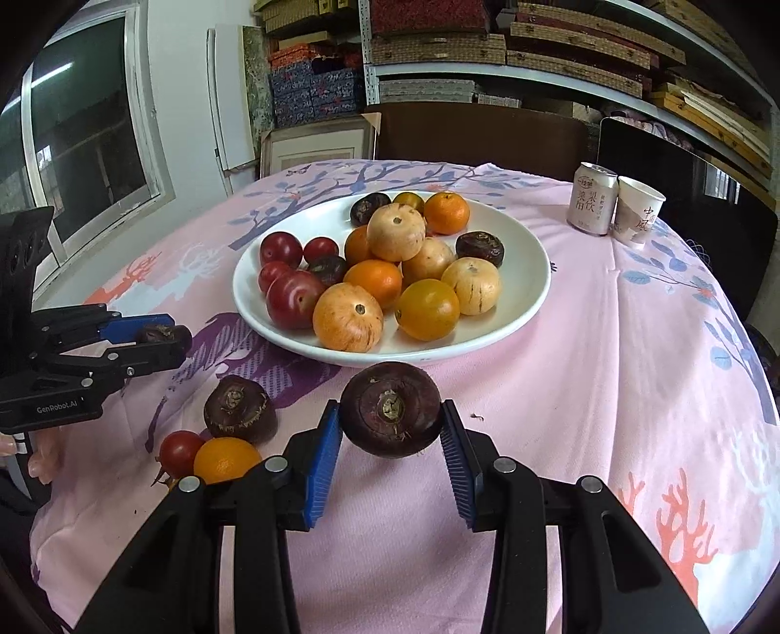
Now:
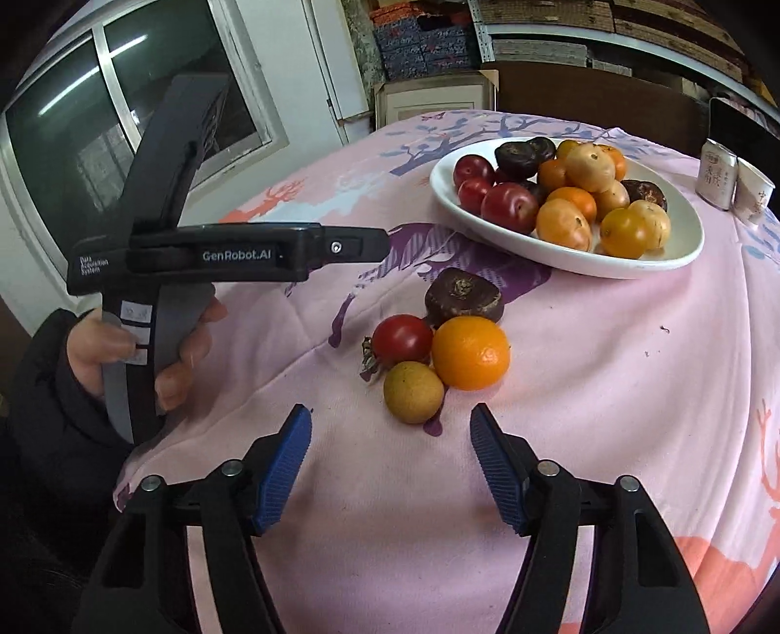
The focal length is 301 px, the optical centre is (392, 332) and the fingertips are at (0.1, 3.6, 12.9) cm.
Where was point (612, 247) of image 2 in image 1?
[408, 328]
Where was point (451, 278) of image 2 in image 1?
[225, 390]
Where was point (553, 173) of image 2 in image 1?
[358, 244]
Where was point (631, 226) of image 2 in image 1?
[434, 299]
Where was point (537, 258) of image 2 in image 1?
[314, 357]
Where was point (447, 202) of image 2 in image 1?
[236, 297]
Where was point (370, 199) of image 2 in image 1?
[203, 280]
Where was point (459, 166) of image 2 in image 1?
[263, 247]
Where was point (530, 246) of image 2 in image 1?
[297, 348]
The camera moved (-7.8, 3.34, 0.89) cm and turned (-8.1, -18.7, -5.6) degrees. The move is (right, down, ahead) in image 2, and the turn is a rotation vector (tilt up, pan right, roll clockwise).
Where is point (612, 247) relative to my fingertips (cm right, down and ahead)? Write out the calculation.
Match in image 1: (408, 328)
Lens distortion: too large to triangulate
Estimated depth: about 15.3 cm
Right of the camera: about 14.4 cm
Down from the camera: about -5.6 cm
From the fingertips = (right, down, depth) - fingertips = (14.4, -5.6, 15.3) - (0.1, 3.6, 12.9) = (14.3, -9.2, 2.4) cm
Between the fingers? no
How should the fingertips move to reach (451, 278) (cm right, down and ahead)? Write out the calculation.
Match in image 1: (225, 390)
Lens distortion: too large to triangulate
Estimated depth: about 17.0 cm
Right of the camera = (x - centre x) * depth / focal length = (451 - 392) * 17.0 / 301 = 3.3 cm
Down from the camera = (y - centre y) * depth / focal length = (278 - 332) * 17.0 / 301 = -3.0 cm
From the fingertips = (right, down, depth) - fingertips = (3.3, -3.0, 17.0) - (0.1, 3.6, 12.9) = (3.2, -6.6, 4.1) cm
Between the fingers? no
